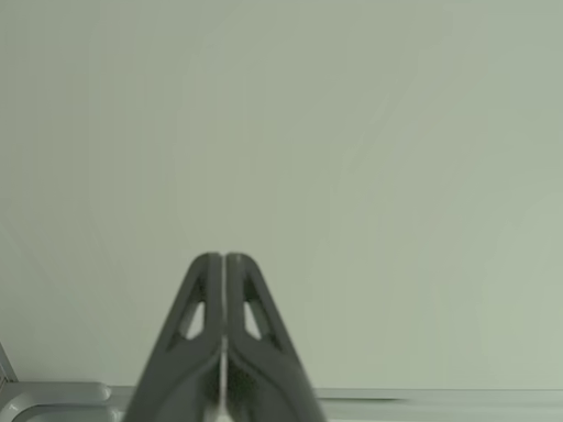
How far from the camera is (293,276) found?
71.2 centimetres

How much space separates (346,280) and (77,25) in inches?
17.51

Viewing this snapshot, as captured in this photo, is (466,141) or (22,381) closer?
(466,141)

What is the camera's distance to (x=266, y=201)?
2.123 feet

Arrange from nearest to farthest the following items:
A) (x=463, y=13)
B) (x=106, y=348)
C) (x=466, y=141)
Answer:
(x=463, y=13) → (x=466, y=141) → (x=106, y=348)

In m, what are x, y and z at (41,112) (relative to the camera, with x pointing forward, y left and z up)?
(0.570, 0.264, 0.111)

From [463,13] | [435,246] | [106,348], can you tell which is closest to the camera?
[463,13]

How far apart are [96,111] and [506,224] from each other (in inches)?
19.18

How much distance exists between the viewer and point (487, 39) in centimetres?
54.0

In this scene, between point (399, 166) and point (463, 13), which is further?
point (399, 166)

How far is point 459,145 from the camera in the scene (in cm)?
60.5

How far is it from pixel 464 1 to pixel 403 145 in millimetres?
151

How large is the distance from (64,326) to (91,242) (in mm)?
177

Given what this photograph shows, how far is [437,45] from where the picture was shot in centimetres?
54.4

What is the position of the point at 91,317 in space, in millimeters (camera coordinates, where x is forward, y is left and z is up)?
(748, 274, -154)

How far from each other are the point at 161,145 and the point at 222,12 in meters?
0.160

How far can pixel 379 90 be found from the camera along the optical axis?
1.870 feet

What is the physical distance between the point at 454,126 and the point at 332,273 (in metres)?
0.234

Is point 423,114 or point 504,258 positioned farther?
point 504,258

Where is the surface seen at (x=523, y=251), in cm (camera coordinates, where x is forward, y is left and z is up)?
(68.3, -29.0, -4.9)

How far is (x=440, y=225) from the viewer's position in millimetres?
664

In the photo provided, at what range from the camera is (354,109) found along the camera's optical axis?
1.907 feet

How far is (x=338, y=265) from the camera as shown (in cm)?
70.3
